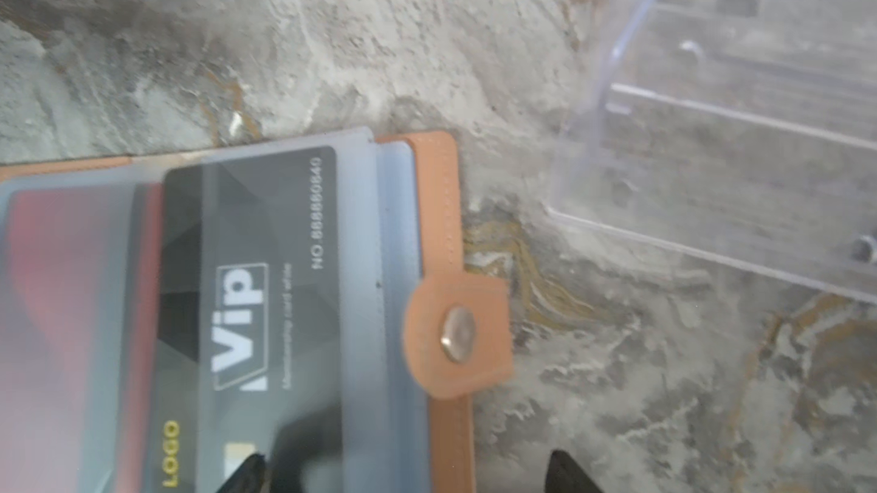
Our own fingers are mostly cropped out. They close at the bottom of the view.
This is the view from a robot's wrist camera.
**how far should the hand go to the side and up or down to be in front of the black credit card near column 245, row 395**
Left 0.043 m, up 0.009 m

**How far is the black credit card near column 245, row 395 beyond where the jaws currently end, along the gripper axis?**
0.015 m

